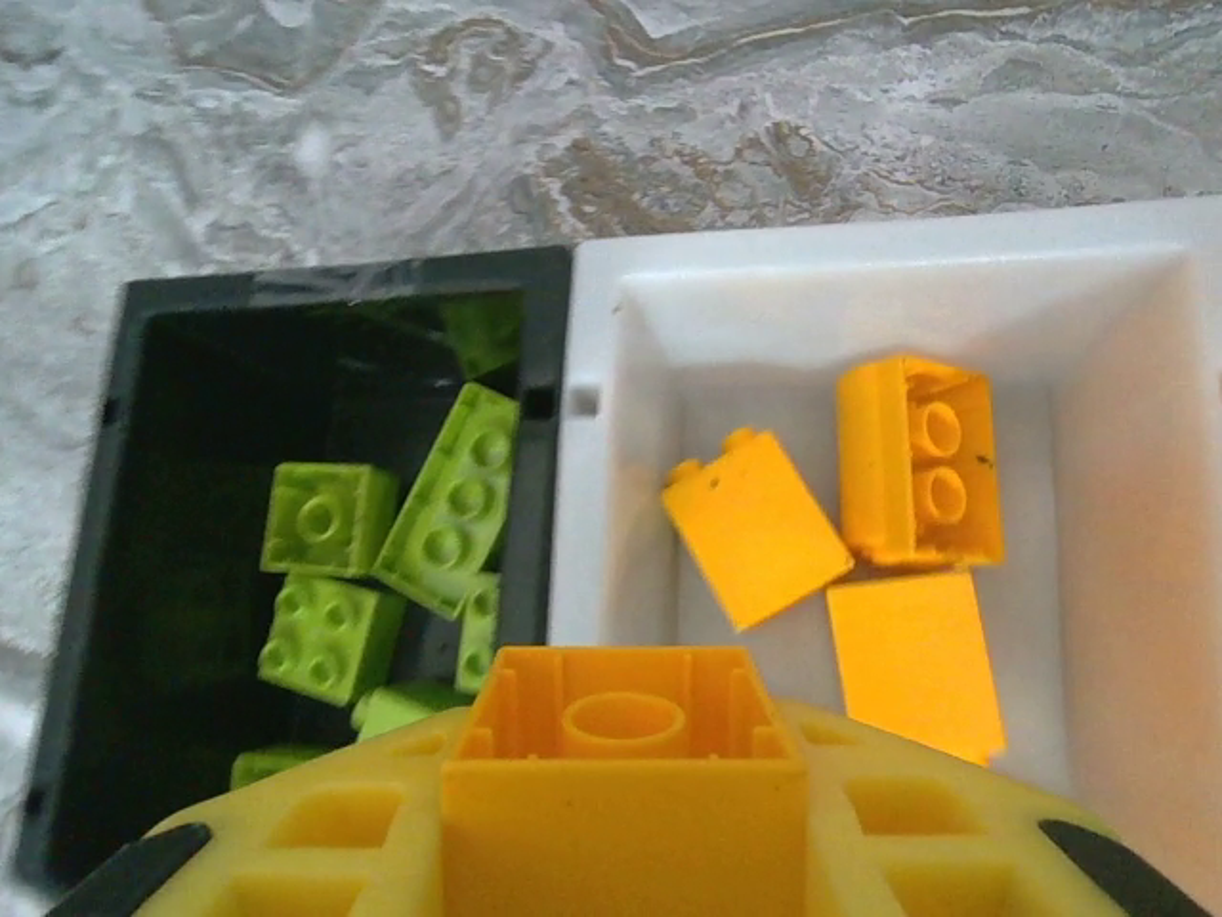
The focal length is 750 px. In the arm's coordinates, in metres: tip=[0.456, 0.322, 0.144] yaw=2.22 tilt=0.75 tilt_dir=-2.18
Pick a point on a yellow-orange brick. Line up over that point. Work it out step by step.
Yellow-orange brick: at (619, 774)
Spot straight below the gripper: (622, 741)
Error right in the image ≈ 0.008 m
Error up in the image ≈ 0.000 m
Image right, in the arm's axes = (cos(yaw), sin(yaw)) = (cos(2.22), sin(2.22)) = (-0.605, 0.797)
Image up, in the arm's axes = (-sin(yaw), cos(yaw)) = (-0.797, -0.605)
Move = error right × image right + error up × image up = 0.008 × (-0.605, 0.797) + 0.000 × (-0.797, -0.605) = (-0.005, 0.006) m
Goal = tip + move = (0.456, 0.322) + (-0.005, 0.006) = (0.451, 0.328) m
Distance to move = √((-0.005)² + 0.006²) = 0.008 m
Lined up before moving (within 0.02 m)? 0.008 < 0.02, so yes
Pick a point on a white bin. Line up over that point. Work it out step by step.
White bin: at (1127, 381)
Spot straight below the gripper: (622, 741)
Error right in the image ≈ 0.087 m
Error up in the image ≈ 0.062 m
Image right, in the arm's axes = (cos(yaw), sin(yaw)) = (cos(2.22), sin(2.22)) = (-0.605, 0.797)
Image up, in the arm's axes = (-sin(yaw), cos(yaw)) = (-0.797, -0.605)
Move = error right × image right + error up × image up = 0.087 × (-0.605, 0.797) + 0.062 × (-0.797, -0.605) = (-0.102, 0.032) m
Goal = tip + move = (0.456, 0.322) + (-0.102, 0.032) = (0.354, 0.354) m
Distance to move = √((-0.102)² + 0.032²) = 0.107 m
Lined up before moving (within 0.02 m)? 0.107 ≥ 0.02, so no
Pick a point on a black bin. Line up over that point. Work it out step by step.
Black bin: at (115, 574)
Spot straight below the gripper: (622, 741)
Error right in the image ≈ -0.136 m
Error up in the image ≈ 0.031 m
Image right, in the arm's axes = (cos(yaw), sin(yaw)) = (cos(2.22), sin(2.22)) = (-0.605, 0.797)
Image up, in the arm's axes = (-sin(yaw), cos(yaw)) = (-0.797, -0.605)
Move = error right × image right + error up × image up = -0.136 × (-0.605, 0.797) + 0.031 × (-0.797, -0.605) = (0.058, -0.127) m
Goal = tip + move = (0.456, 0.322) + (0.058, -0.127) = (0.514, 0.195) m
Distance to move = √(0.058² + (-0.127)²) = 0.140 m
Lined up before moving (within 0.02 m)? 0.140 ≥ 0.02, so no
